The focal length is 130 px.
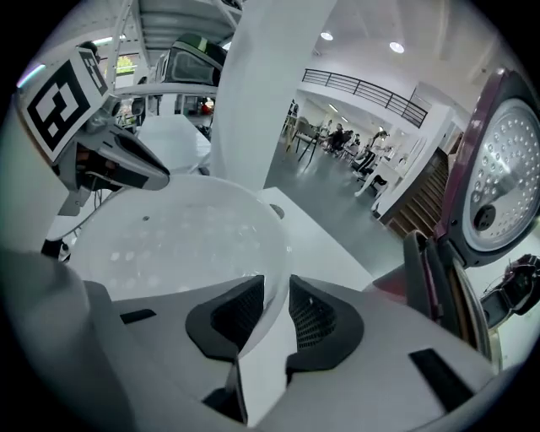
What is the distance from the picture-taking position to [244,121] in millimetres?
398

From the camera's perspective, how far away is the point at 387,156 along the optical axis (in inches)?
125.91

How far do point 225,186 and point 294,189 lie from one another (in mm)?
1624

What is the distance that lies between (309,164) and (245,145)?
92.78 inches

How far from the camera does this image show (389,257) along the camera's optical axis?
1249 mm

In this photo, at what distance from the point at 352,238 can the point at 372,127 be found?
16.187ft

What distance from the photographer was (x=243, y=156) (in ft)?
1.669

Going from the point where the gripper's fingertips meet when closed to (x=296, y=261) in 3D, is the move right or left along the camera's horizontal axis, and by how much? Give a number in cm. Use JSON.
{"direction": "right", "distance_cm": 4.7}

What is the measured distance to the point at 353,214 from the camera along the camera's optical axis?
1.674 meters

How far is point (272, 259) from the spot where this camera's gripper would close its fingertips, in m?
0.028

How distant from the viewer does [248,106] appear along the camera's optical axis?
0.362 meters

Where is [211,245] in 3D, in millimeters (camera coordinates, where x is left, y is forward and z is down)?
(87, 157, 41)

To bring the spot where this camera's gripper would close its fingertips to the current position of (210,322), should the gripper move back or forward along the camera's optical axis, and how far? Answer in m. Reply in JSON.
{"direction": "back", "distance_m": 0.062}

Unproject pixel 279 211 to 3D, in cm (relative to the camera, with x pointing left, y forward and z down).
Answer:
(-0.9, 33.7, -1.1)

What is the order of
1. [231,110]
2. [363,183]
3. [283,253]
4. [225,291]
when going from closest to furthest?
1. [225,291]
2. [283,253]
3. [231,110]
4. [363,183]

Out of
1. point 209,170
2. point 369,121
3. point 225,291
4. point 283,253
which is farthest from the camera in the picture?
point 369,121

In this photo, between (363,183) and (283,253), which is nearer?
(283,253)

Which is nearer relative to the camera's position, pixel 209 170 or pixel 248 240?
pixel 248 240

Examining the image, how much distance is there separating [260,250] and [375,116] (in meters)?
6.049

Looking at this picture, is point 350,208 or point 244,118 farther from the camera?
point 350,208

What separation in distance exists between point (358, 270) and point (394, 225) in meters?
2.222

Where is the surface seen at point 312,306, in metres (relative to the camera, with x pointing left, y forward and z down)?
(-0.023, 0.070, 0.059)

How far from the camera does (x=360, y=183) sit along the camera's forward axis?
2.748 metres

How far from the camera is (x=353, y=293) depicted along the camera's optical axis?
67 millimetres

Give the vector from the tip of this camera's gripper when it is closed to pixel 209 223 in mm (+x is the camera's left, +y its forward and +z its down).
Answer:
(86, 58, -42)

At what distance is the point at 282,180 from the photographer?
179.5 centimetres

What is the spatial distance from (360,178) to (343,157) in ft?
4.993
